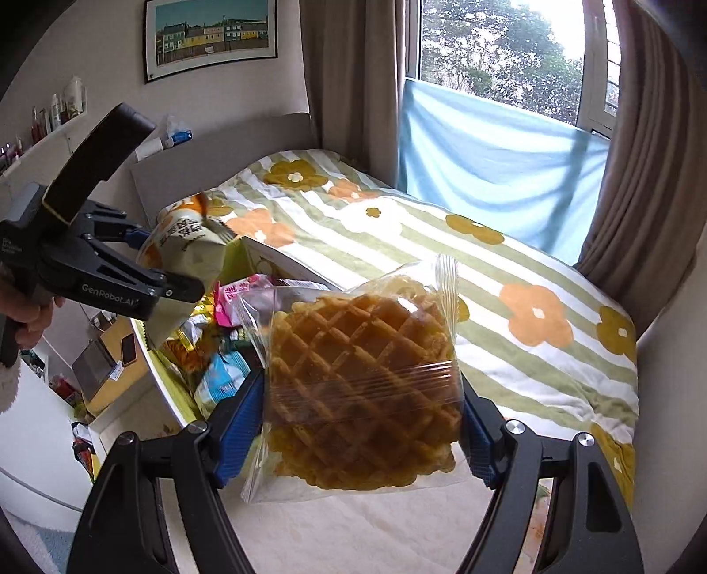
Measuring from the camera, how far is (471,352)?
2.123 ft

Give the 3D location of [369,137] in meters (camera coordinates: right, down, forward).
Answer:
(0.085, -0.922, 1.319)

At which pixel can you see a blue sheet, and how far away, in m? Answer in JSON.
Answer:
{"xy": [494, 159], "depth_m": 1.063}

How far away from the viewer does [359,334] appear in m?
0.102

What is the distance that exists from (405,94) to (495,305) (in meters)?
1.195

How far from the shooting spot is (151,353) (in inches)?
11.22

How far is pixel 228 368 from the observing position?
0.298 meters

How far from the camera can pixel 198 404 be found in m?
0.276

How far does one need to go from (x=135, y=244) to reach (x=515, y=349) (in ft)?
2.655

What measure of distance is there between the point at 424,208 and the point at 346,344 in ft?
3.751

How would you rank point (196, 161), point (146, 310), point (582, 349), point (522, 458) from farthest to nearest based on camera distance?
point (196, 161) → point (582, 349) → point (146, 310) → point (522, 458)

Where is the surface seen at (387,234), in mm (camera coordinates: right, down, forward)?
(127, -256, 996)

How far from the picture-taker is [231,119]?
1.072 m

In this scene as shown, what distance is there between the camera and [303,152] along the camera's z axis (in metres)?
1.322

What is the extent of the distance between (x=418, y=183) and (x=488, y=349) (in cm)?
112.7

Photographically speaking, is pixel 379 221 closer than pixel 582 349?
No

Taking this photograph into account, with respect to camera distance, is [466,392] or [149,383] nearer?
[466,392]

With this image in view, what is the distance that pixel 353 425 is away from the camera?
0.290 feet
